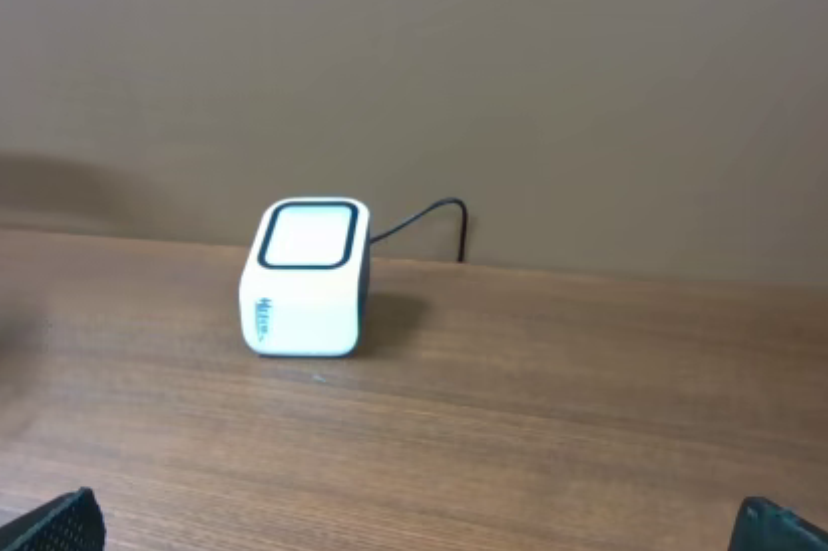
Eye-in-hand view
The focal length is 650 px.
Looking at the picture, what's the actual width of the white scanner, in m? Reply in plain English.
In reality, the white scanner is 0.094 m wide.
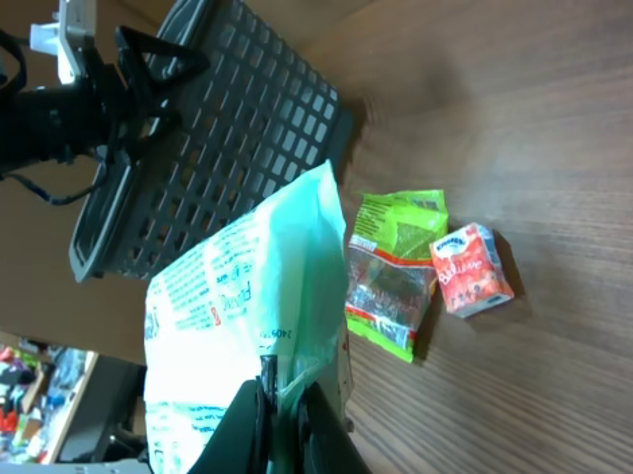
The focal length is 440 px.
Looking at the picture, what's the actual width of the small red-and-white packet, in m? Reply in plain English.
In reality, the small red-and-white packet is 0.053 m wide.
